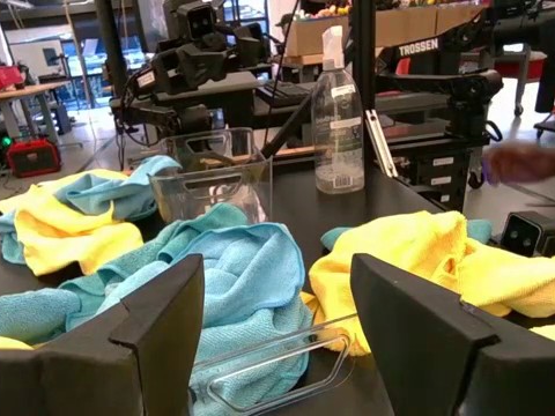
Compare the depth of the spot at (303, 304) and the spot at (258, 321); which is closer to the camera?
The spot at (258, 321).
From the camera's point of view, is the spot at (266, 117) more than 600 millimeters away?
Yes.
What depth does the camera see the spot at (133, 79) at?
749 millimeters.
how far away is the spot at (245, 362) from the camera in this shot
277 millimeters.
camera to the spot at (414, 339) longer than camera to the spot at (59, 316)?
No.
